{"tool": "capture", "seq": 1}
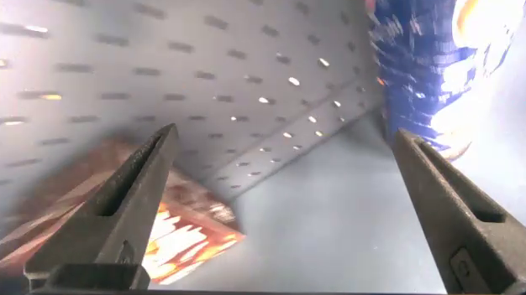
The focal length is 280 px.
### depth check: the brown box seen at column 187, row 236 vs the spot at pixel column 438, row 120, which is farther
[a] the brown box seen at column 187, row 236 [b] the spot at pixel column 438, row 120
[a]

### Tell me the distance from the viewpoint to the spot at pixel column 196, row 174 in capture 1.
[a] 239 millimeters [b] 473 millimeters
[a]

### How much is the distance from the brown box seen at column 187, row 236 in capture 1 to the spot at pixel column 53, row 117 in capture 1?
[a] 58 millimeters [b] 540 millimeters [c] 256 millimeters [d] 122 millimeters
[d]

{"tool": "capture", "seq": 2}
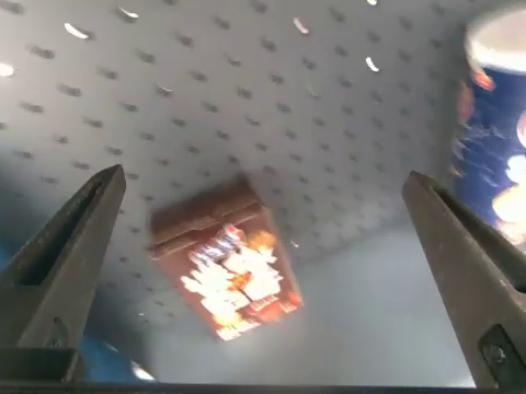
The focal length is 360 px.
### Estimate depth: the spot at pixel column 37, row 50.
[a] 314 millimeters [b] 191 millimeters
[b]

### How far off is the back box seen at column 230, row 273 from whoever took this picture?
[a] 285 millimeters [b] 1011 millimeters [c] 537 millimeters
[a]

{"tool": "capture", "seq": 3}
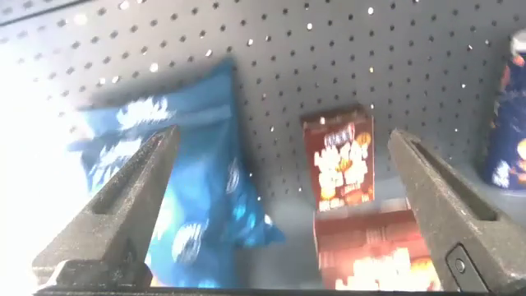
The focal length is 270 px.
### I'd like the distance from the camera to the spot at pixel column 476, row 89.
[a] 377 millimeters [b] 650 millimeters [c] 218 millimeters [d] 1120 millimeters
[a]

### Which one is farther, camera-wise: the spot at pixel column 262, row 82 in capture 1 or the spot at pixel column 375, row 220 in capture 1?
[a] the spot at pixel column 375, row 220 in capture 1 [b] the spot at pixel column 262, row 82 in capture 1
[a]

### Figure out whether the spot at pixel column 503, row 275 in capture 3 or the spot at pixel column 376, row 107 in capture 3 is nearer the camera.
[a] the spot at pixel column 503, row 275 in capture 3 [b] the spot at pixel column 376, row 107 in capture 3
[a]

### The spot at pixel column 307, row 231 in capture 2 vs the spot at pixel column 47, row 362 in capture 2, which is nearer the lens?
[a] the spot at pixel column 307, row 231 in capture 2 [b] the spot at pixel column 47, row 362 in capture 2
[b]

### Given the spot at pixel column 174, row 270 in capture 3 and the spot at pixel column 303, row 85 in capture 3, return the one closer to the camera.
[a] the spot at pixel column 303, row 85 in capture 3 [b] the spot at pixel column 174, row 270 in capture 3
[b]

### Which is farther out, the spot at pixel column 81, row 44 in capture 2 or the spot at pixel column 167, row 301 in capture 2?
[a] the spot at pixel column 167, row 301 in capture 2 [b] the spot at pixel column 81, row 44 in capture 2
[a]

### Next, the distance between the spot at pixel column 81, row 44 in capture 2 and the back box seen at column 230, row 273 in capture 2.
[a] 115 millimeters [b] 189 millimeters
[b]

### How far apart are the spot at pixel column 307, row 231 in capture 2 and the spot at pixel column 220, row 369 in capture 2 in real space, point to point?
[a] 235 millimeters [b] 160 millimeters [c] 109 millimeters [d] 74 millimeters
[b]

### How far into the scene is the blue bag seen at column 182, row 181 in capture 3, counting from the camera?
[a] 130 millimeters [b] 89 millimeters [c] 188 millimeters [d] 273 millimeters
[d]

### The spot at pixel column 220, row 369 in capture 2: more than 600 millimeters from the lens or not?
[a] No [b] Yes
[a]

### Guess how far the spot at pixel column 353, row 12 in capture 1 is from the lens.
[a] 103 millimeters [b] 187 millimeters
[b]

